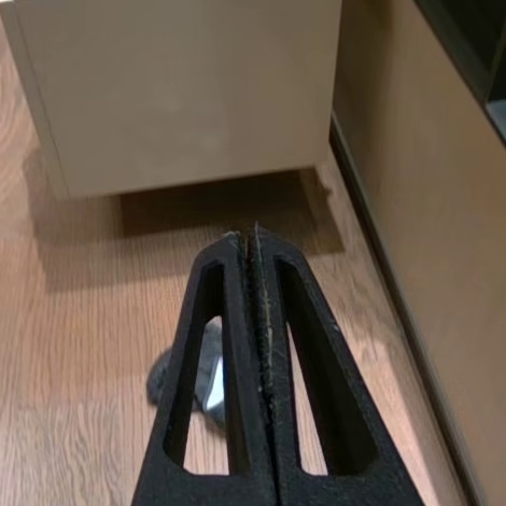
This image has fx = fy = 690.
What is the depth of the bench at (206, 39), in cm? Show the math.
True size ≈ 37.0 cm
Opposite edges: (16, 66), (339, 21)
Apparent size = √((339 - 16)² + (66 - 21)²) = 326 px
Depth = focal length · true size / apparent size = 690 · 37.0 / 326 = 78.3 cm
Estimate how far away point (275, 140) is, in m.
0.905
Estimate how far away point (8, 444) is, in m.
0.823
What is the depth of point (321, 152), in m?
0.932
